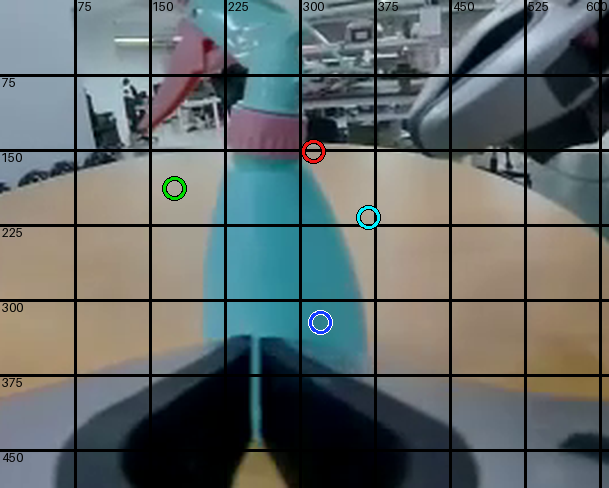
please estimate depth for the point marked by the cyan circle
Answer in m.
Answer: 0.386m.
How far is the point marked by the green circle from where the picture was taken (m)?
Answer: 0.547m.
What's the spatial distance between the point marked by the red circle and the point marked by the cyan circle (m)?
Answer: 0.389m.
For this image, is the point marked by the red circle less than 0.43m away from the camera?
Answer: No.
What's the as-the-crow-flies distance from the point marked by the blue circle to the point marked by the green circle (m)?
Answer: 0.493m.
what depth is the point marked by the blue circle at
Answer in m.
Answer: 0.125m.
